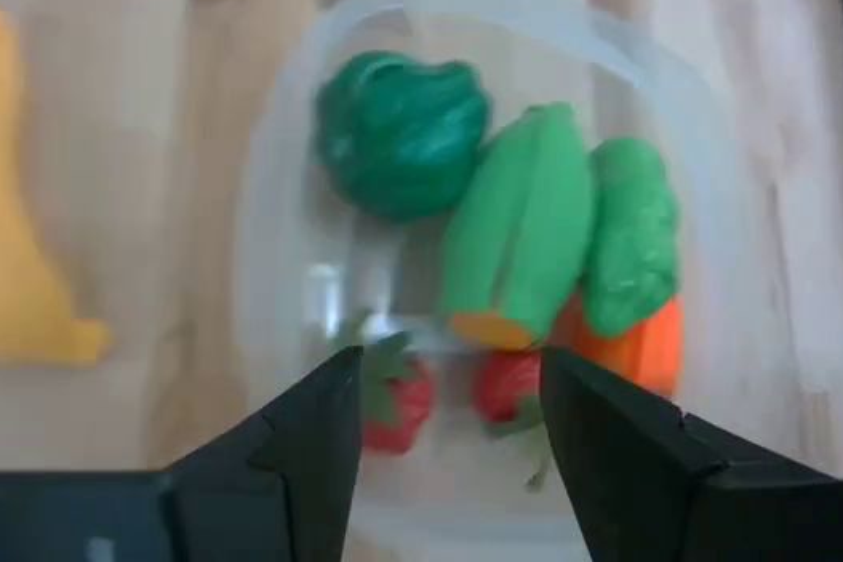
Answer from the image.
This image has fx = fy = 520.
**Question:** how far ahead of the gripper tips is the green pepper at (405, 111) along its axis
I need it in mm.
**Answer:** 56 mm

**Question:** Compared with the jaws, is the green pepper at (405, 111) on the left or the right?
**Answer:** left

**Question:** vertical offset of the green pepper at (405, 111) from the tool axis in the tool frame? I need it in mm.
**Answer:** 48 mm up

